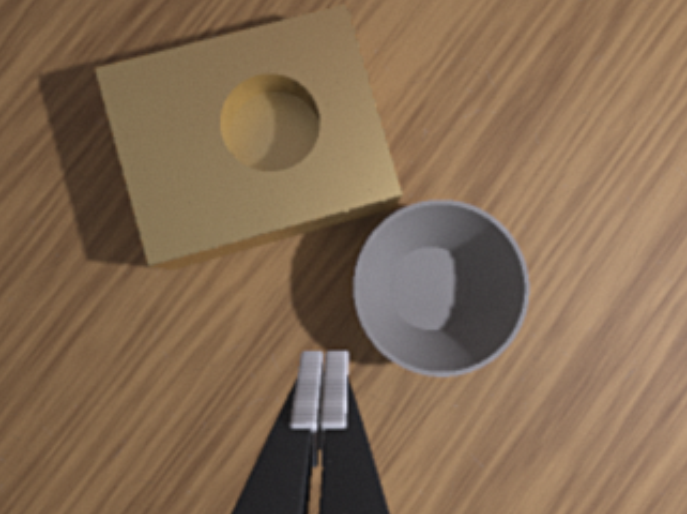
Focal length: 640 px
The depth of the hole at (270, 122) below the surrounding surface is 1.2 in.
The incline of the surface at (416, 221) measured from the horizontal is 65°.
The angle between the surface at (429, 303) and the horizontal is 0°.
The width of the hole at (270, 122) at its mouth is 2.1 in.
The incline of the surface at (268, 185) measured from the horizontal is 0°.
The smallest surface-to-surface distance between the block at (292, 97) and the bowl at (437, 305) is 0.2 in.
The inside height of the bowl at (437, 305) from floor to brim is 1.6 in.
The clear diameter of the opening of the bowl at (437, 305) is 3.5 in.
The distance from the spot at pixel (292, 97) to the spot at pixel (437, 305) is 5.9 in.
